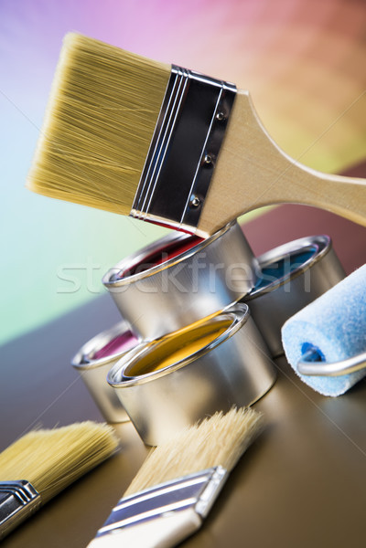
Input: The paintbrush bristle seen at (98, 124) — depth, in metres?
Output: About 0.422 m
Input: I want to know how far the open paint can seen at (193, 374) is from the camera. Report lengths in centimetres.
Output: About 42.4 cm
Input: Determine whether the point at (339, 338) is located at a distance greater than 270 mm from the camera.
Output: Yes
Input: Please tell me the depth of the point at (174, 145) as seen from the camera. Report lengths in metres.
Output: About 0.423 m
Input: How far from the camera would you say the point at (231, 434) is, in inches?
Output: About 15.5 in
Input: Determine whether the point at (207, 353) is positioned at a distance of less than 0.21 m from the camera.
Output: No
